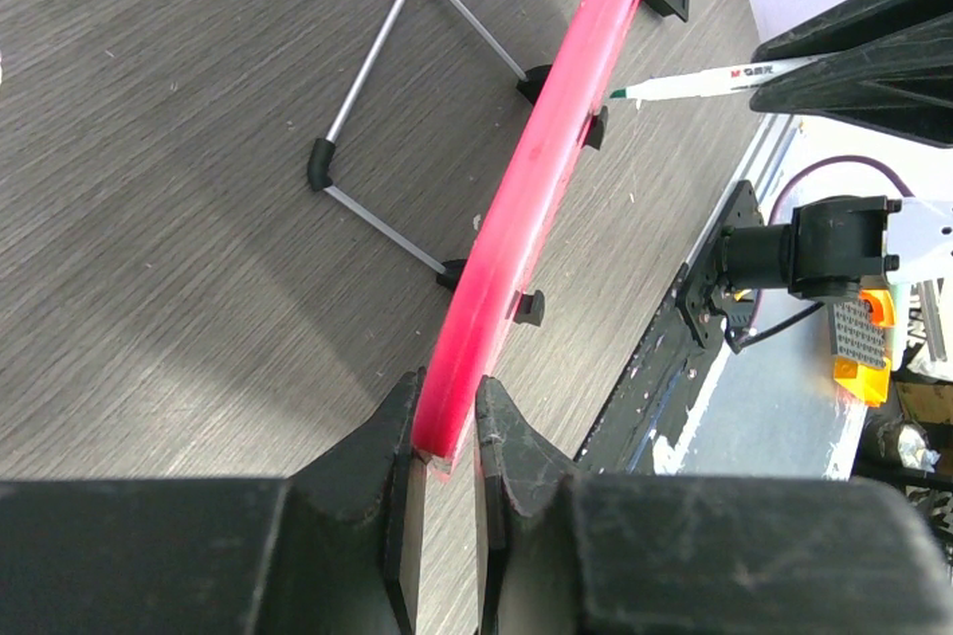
Operator: How long is a straight line from the fingertips to the marker at [718, 81] (cm)? Answer in JSON.
Robot: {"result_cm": 17.2}
